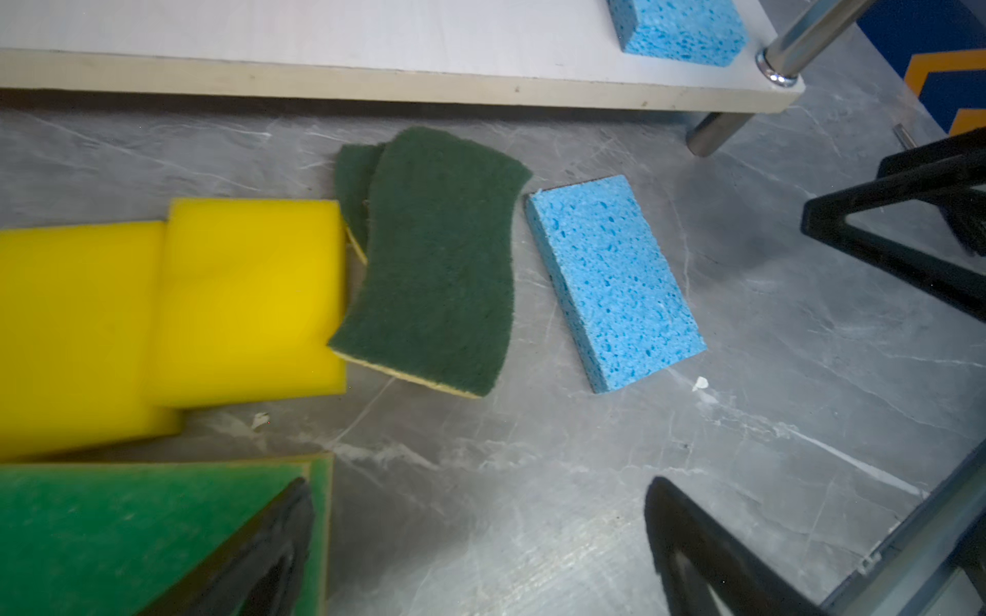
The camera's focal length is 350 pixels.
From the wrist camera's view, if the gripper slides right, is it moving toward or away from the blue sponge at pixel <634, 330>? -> Toward
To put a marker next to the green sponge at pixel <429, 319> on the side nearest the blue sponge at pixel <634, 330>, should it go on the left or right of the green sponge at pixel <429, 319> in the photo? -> Right
